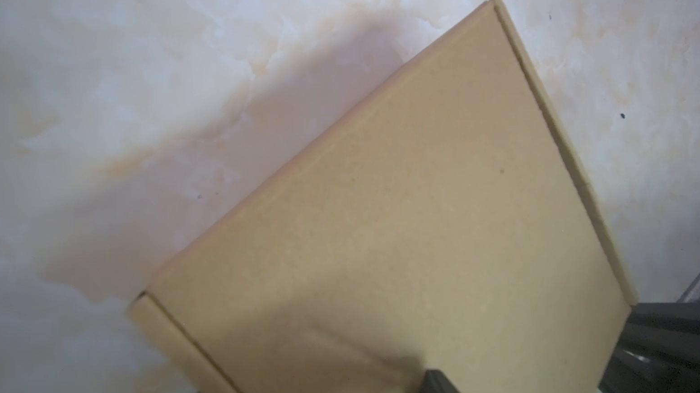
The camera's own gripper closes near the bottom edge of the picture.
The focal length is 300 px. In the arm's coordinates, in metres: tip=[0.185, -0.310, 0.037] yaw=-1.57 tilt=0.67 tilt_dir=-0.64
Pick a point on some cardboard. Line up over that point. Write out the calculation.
Cardboard: pixel (414, 252)
Spot straight below the gripper: (325, 386)
Error right in the image ≈ 0.023 m
Error up in the image ≈ 0.040 m
Image right, in the arm's axes = (cos(yaw), sin(yaw)) = (cos(-1.57), sin(-1.57)) = (0.001, -1.000)
Image up, in the arm's axes = (-sin(yaw), cos(yaw)) = (1.000, 0.001)
Move = error right × image right + error up × image up = 0.023 × (0.001, -1.000) + 0.040 × (1.000, 0.001) = (0.040, -0.023) m
New position = tip + move = (0.185, -0.310) + (0.040, -0.023) = (0.225, -0.333) m
Length of the move = √(0.040² + (-0.023)²) = 0.046 m
Lined up before the move (within 0.02 m)? 0.046 ≥ 0.02, so no
